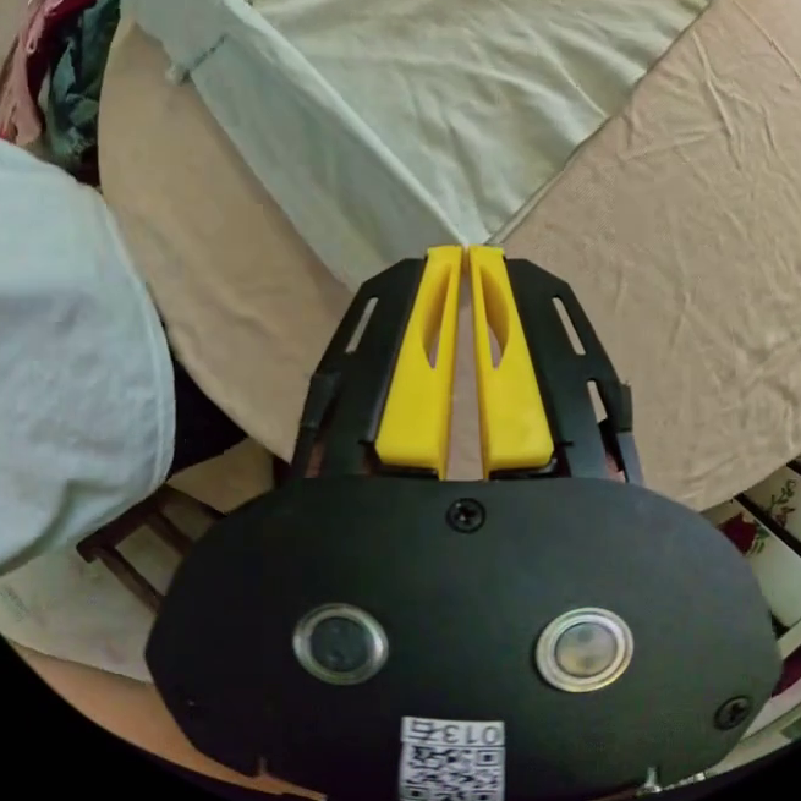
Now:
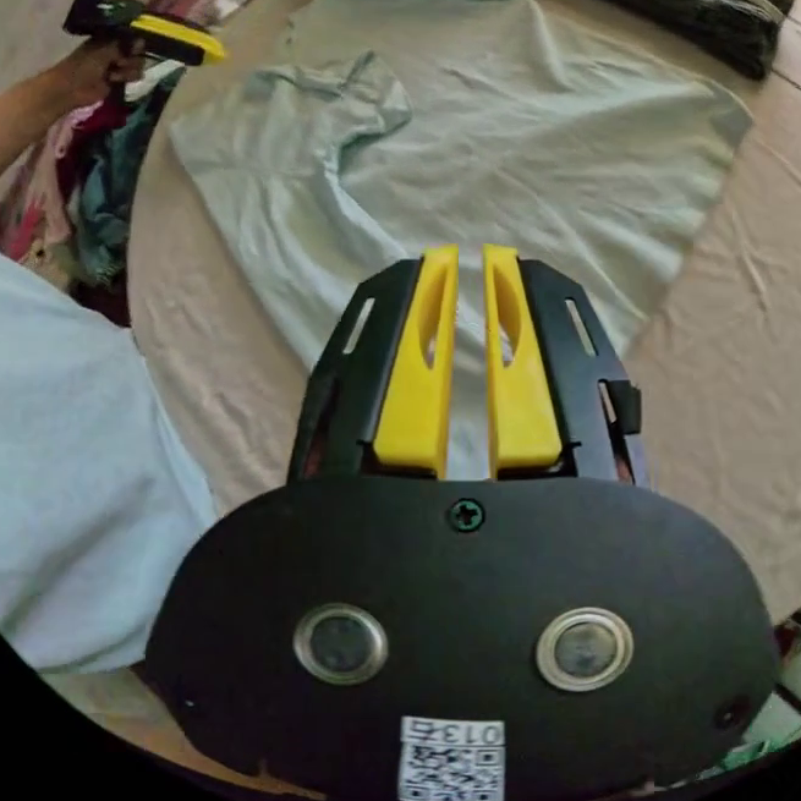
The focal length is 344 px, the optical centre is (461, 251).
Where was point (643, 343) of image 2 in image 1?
[602, 137]
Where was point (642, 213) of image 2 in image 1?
[608, 29]
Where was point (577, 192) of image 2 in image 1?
[546, 4]
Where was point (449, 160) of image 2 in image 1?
out of view
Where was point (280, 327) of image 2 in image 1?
[253, 129]
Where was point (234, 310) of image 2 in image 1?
[209, 125]
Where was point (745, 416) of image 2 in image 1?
[708, 233]
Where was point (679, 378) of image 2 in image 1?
[640, 179]
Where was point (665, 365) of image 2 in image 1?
[627, 163]
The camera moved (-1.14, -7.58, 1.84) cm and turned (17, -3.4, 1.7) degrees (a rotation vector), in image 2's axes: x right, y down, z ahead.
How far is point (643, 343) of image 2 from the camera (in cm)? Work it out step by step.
Match in image 1: (602, 137)
Lens distortion: too large to triangulate
Depth ~ 21.0 cm
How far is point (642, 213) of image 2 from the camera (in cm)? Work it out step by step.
Match in image 1: (608, 29)
Lens distortion: too large to triangulate
Depth ~ 23.5 cm
